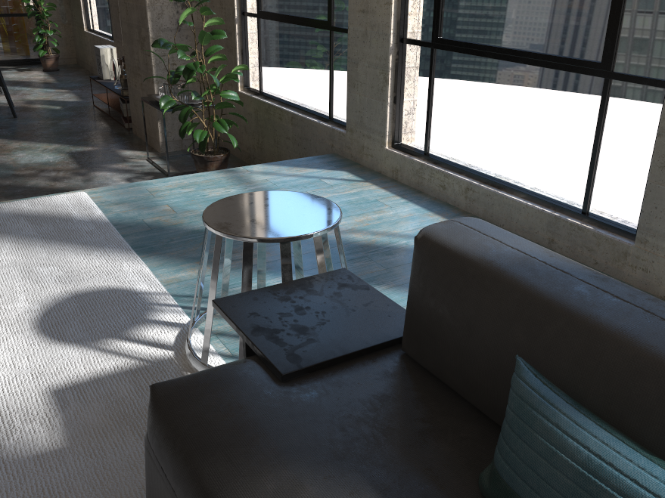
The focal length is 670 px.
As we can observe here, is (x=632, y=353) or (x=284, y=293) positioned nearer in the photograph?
(x=632, y=353)

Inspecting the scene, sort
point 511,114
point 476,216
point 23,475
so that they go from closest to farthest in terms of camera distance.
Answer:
point 23,475, point 511,114, point 476,216

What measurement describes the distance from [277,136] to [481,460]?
4443 millimetres

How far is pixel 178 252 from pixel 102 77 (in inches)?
226

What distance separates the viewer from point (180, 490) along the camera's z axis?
1.28m

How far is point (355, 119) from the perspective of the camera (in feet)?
14.4

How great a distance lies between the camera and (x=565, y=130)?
3033 millimetres

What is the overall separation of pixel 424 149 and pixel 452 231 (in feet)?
8.37

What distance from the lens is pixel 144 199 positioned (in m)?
3.74

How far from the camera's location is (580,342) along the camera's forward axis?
3.69 ft

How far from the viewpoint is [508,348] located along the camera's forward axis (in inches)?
49.1

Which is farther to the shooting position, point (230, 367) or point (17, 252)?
point (17, 252)

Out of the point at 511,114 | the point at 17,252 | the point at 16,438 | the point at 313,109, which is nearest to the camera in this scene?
the point at 16,438

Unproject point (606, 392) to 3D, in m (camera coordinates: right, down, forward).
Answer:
(0.44, 0.23, 1.07)

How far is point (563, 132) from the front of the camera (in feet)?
10.00

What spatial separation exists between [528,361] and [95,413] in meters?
1.32

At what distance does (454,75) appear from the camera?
11.8 ft

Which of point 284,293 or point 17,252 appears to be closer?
point 284,293

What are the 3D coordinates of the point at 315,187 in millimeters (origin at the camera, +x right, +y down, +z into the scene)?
(-103, -367, 3978)

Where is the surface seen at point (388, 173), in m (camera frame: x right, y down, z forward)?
(0.35, -0.47, 4.18)

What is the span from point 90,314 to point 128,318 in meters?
0.15

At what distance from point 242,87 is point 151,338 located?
157 inches

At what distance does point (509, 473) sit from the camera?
41.6 inches
